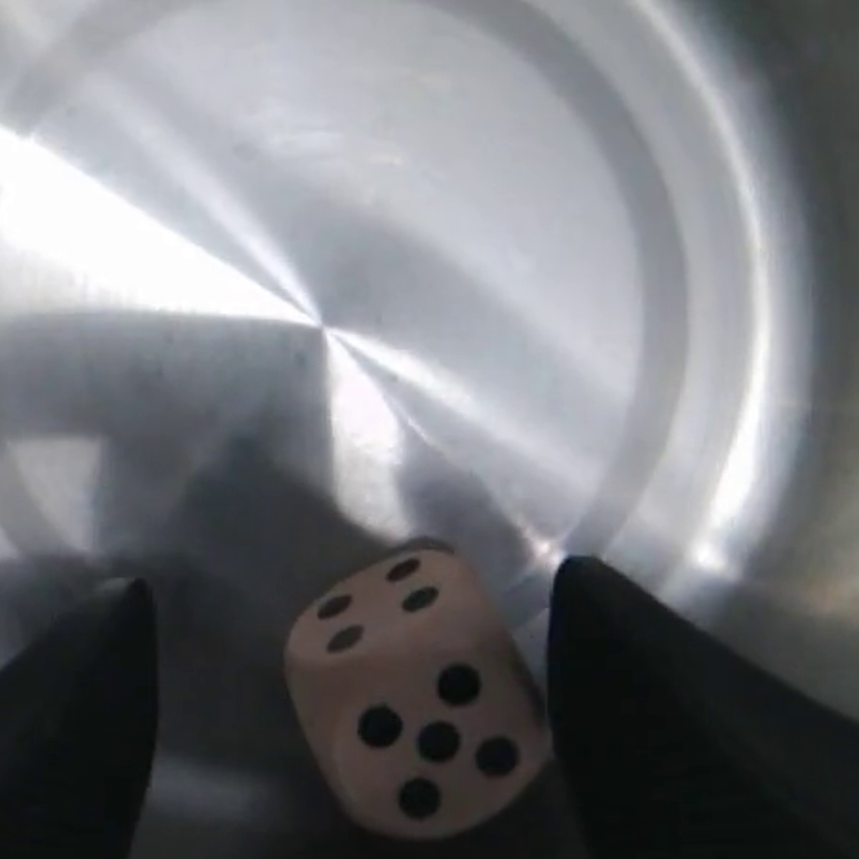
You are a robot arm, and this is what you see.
Set the gripper width for the die at x=417, y=704: how wide is it? Round it. Use a full sentence.
=> The breadth of the die at x=417, y=704 is about 3 cm.
Give me the depth of the die at x=417, y=704. Round it. Use a full sentence.
=> The range from the camera to the die at x=417, y=704 is 12 cm.
